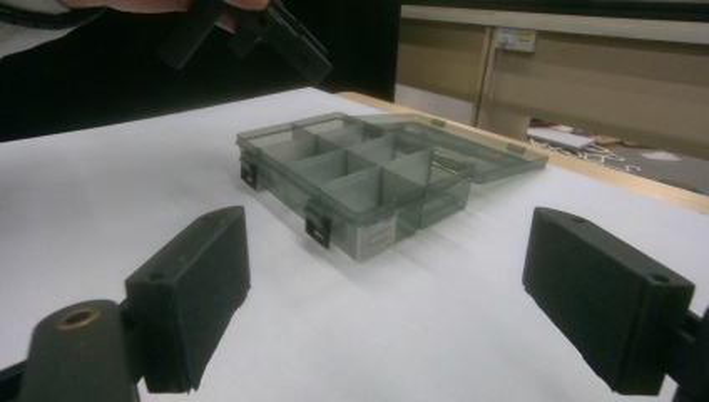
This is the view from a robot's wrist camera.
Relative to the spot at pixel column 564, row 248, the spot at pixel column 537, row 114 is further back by 152.2 centimetres.
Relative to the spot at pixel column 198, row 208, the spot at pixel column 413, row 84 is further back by 170.0 centimetres.
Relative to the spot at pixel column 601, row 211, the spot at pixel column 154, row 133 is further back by 14.5 centimetres.
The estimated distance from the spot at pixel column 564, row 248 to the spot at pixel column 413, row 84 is 205.8 centimetres.
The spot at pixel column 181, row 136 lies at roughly 46.1 centimetres from the camera.
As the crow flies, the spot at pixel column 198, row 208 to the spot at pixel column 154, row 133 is 21.4 centimetres.
